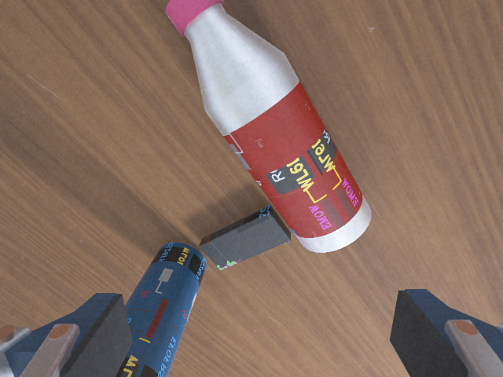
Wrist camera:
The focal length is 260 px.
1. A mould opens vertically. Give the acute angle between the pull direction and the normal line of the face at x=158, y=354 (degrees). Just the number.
90
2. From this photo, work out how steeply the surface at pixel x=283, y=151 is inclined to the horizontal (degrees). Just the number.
8
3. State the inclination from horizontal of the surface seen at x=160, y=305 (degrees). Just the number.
90
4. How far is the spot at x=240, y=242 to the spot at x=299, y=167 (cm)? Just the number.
11.6
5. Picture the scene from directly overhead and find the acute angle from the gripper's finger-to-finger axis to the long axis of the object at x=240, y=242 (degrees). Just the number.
33
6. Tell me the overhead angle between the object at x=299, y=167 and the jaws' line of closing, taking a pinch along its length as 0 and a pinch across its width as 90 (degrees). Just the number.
57
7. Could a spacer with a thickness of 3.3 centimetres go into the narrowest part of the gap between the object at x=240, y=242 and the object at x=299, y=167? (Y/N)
N
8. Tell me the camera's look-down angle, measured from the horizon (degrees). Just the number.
60
